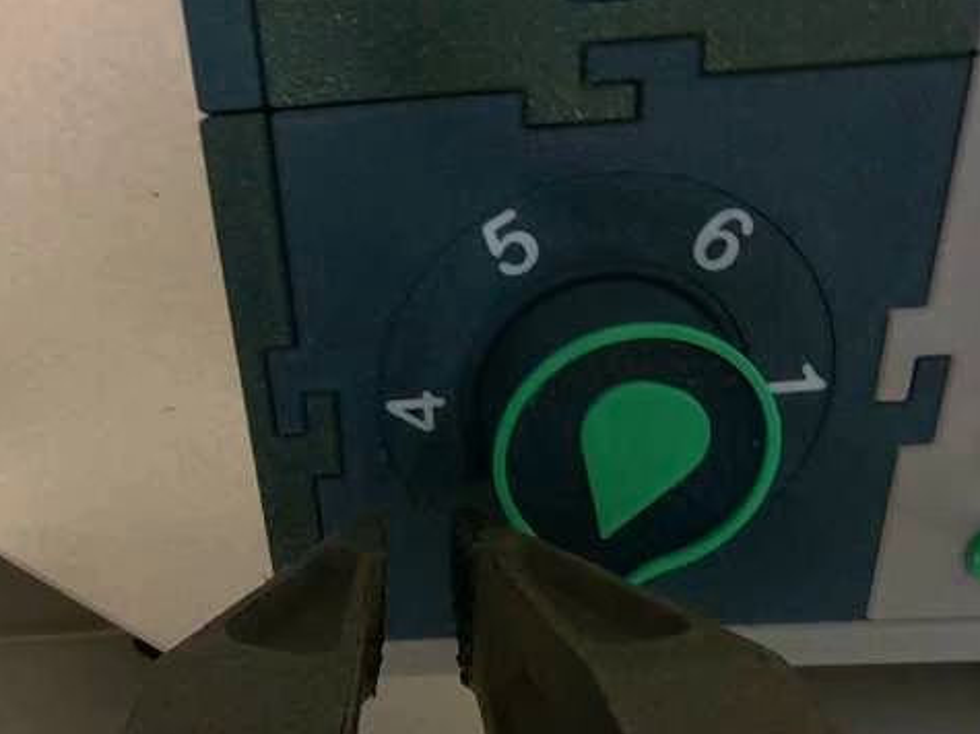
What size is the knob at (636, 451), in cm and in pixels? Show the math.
Real size ~ 4.6 cm
Endpoints: (576, 287), (679, 567)
Apparent size = sqrt((679 - 576)**2 + (567 - 287)**2) = 298 px
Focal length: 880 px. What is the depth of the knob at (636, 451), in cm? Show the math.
Depth = focal length * real size / apparent size = 880 * 4.6 / 298 = 13.6 cm
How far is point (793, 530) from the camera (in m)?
0.156
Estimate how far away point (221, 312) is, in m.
0.238
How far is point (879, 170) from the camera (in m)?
0.128
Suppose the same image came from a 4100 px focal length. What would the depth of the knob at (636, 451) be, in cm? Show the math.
Depth = focal length * real size / apparent size = 4100 * 4.6 / 298 = 63.3 cm
